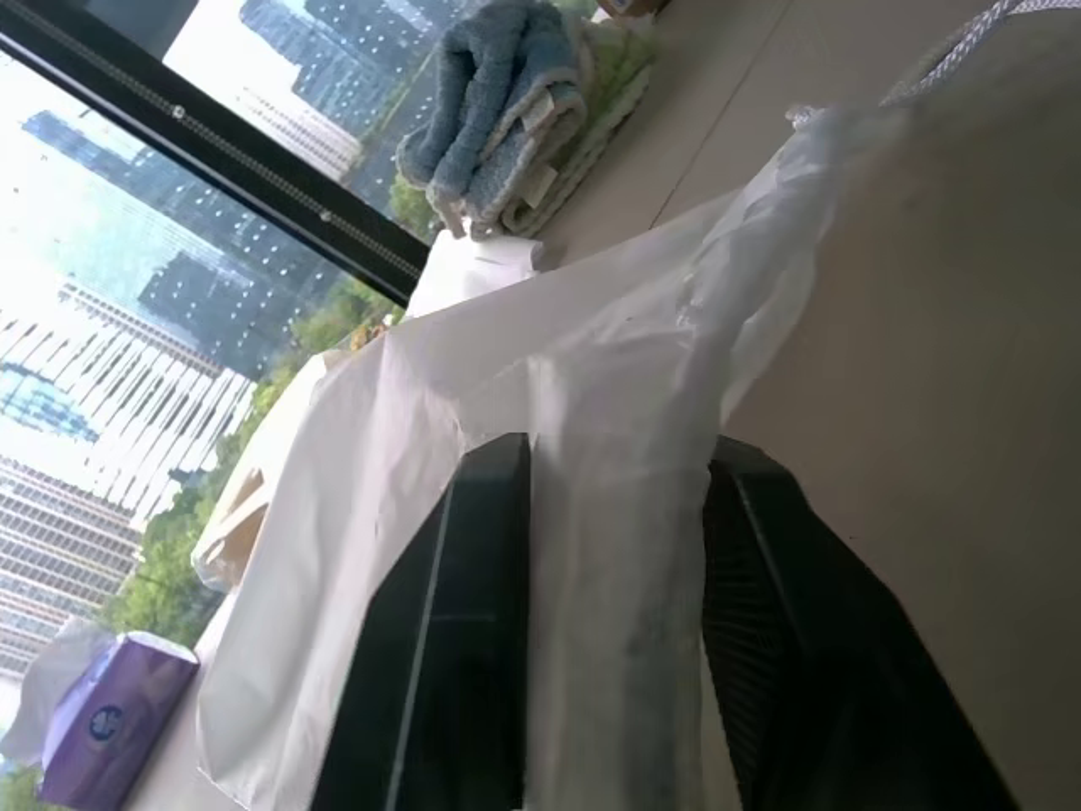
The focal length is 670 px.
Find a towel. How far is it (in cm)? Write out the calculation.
Pixel: (509, 97)
Opposite edges: (437, 60), (548, 159)
Apparent size = sqrt((548 - 437)^2 + (159 - 60)^2) = 149 px
True size ≈ 8.9 cm
Distance from the camera = focal length * true size / apparent size = 670 * 8.9 / 149 = 40.0 cm
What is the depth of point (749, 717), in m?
0.067
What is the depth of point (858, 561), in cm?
6.7
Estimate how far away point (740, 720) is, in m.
0.068
